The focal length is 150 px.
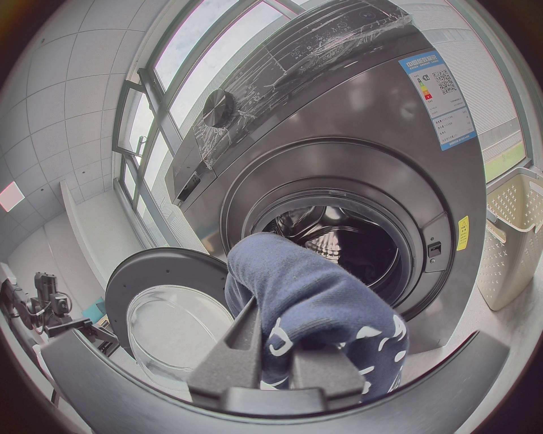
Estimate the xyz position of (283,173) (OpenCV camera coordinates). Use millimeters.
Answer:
(16, -63, 206)

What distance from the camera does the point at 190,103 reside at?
41.68 inches

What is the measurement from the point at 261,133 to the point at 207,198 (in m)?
0.181

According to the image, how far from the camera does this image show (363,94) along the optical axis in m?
0.112

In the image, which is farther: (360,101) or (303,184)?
(303,184)

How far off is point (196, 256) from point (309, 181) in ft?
0.947

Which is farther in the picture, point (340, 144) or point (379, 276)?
point (379, 276)

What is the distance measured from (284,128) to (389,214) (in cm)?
17.5

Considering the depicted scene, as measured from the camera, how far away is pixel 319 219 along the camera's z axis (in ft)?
1.694

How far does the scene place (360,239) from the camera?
0.446 metres

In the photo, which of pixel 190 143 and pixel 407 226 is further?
pixel 190 143

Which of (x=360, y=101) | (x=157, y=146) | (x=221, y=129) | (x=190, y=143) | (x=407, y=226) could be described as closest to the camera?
(x=360, y=101)

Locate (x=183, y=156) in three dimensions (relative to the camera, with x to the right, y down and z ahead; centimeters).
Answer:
(-18.8, -12.8, 27.0)

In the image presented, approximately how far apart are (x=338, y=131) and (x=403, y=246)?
0.595 ft

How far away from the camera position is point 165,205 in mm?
1961

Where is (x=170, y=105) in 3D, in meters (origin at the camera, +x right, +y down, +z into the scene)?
(-1.101, -1.204, 1.143)

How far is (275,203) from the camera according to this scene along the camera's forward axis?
0.766 ft

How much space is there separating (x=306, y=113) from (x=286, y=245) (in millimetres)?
155

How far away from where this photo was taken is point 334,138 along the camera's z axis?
151 millimetres

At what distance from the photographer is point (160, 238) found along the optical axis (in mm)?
2403

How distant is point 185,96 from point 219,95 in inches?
59.98

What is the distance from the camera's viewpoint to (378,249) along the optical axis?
35.6 cm

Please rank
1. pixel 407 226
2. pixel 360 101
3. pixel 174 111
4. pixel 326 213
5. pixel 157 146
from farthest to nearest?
1. pixel 157 146
2. pixel 174 111
3. pixel 326 213
4. pixel 407 226
5. pixel 360 101
